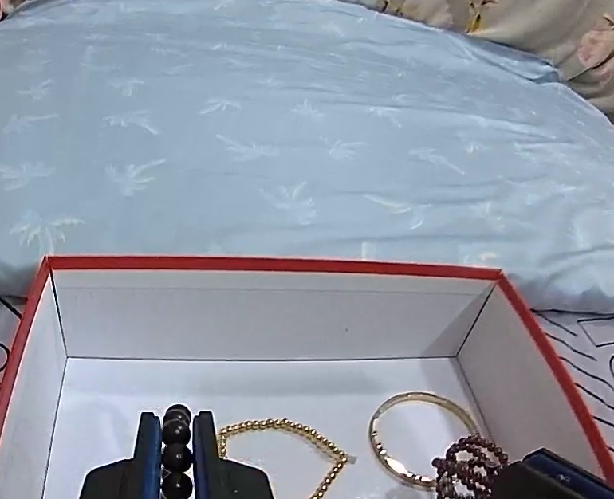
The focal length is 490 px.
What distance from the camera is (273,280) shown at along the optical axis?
218 mm

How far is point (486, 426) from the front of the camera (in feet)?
0.794

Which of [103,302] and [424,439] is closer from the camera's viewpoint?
[103,302]

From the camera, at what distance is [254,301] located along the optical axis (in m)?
0.223

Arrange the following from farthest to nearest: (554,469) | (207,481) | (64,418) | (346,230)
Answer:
(346,230) → (64,418) → (554,469) → (207,481)

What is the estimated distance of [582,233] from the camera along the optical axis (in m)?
0.396

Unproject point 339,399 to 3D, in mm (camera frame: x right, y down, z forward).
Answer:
(18, 74, 237)

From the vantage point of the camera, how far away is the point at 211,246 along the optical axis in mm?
261

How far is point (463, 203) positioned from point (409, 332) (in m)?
0.152

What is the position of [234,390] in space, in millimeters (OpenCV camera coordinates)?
(-34, 68, 228)

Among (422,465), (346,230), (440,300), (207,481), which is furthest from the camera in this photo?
(346,230)

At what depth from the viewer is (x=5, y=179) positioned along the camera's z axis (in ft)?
0.897

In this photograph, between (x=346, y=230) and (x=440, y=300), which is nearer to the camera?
(x=440, y=300)

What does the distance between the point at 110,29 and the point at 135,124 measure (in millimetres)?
386

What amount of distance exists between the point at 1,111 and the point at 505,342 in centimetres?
42.0

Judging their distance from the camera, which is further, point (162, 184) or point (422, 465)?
point (162, 184)

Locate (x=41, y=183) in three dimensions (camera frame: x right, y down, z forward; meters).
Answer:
(-0.165, -0.045, 0.277)

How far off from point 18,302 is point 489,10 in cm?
110.7

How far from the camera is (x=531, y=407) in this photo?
21.3 cm

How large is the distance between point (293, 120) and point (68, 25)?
0.469 m

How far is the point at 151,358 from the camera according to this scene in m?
0.230

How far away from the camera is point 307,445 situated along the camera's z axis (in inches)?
8.33

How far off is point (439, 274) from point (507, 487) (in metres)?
0.117
